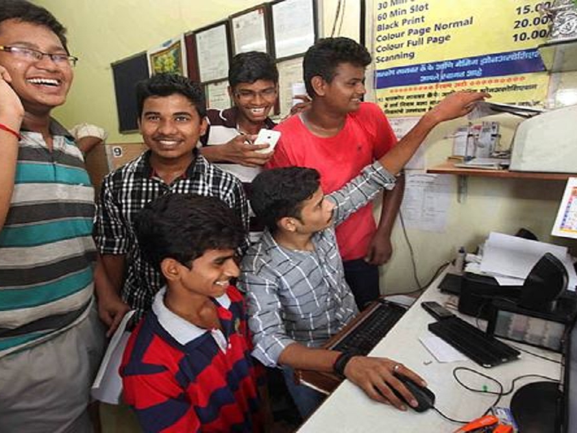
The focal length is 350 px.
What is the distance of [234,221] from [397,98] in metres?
1.07

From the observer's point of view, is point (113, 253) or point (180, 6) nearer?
point (113, 253)

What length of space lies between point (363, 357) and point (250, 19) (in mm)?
1761

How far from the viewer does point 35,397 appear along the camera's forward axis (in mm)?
968

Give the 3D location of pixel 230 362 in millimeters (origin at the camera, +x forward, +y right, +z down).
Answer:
(1022, -174, 428)

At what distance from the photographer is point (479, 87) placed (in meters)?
1.46

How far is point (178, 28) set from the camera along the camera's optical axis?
221 centimetres

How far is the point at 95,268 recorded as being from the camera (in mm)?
1342

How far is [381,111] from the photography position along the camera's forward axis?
1637 mm

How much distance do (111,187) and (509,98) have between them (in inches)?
60.9

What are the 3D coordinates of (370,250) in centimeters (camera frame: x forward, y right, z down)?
(169, 39, 16)

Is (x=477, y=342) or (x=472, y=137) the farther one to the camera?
(x=472, y=137)

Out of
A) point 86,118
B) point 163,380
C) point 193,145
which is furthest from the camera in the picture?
point 86,118

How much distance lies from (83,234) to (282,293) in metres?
0.64

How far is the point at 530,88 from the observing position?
1369mm

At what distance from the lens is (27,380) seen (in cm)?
93

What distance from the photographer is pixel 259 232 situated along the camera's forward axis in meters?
1.51

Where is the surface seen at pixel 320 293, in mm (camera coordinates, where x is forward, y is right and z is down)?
(1232, 107, 267)

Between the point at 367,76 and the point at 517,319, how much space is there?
1191mm

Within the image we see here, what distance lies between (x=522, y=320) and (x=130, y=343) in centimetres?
110

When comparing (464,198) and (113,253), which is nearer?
(113,253)

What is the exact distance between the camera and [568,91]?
1310 millimetres

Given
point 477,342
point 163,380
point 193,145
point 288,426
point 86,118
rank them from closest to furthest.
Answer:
point 163,380
point 477,342
point 193,145
point 288,426
point 86,118
